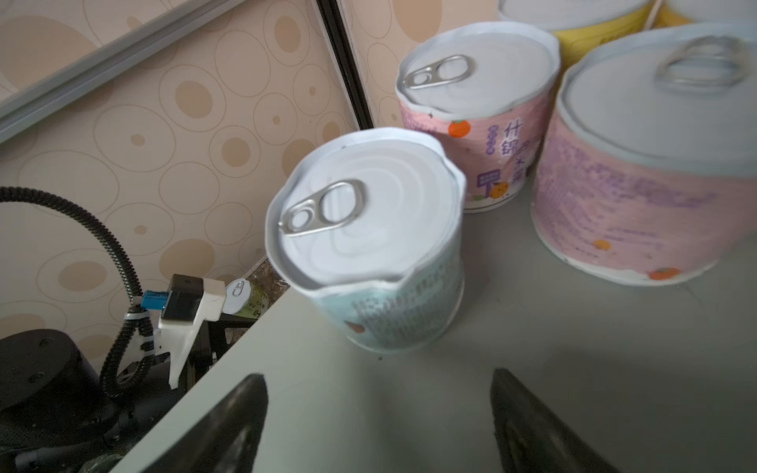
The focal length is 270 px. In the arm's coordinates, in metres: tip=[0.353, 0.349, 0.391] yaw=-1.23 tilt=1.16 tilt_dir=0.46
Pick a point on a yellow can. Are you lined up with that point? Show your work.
Yellow can: at (584, 23)
Going straight down, the gripper lands at: (391, 398)
Gap right in the picture ≈ 0.113 m
Gap up in the picture ≈ 0.129 m
Picture right, in the arm's axes = (cos(yaw), sin(yaw)) = (cos(-1.23), sin(-1.23)) = (0.334, -0.942)
Picture up, in the arm's axes = (-sin(yaw), cos(yaw)) = (0.942, 0.334)
Move = gap right × picture right + gap up × picture up = 0.113 × (0.334, -0.942) + 0.129 × (0.942, 0.334) = (0.159, -0.063) m
New position = tip + move = (0.353, 0.349) + (0.159, -0.063) = (0.512, 0.286) m
Distance to move = √(0.159² + (-0.063)²) = 0.171 m
Lined up (within 0.02 m)? 0.171 ≥ 0.02, so no
